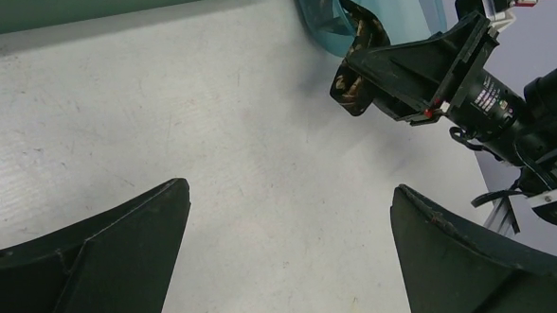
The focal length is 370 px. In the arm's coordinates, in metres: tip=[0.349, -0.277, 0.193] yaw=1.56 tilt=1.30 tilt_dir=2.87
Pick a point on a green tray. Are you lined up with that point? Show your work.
Green tray: at (32, 3)
Where the gripper would land if lowered vertically: (135, 222)
Error right in the image ≈ -0.093 m
Error up in the image ≈ 0.110 m
Image right, in the arm's axes = (cos(yaw), sin(yaw)) = (cos(1.56), sin(1.56)) = (0.011, 1.000)
Image up, in the arm's axes = (-sin(yaw), cos(yaw)) = (-1.000, 0.011)
Move = error right × image right + error up × image up = -0.093 × (0.011, 1.000) + 0.110 × (-1.000, 0.011) = (-0.111, -0.092) m
Goal = tip + move = (0.349, -0.277) + (-0.111, -0.092) = (0.238, -0.369) m
Length of the move = √((-0.111)² + (-0.092)²) = 0.144 m
Lined up (within 0.02 m)? 0.144 ≥ 0.02, so no
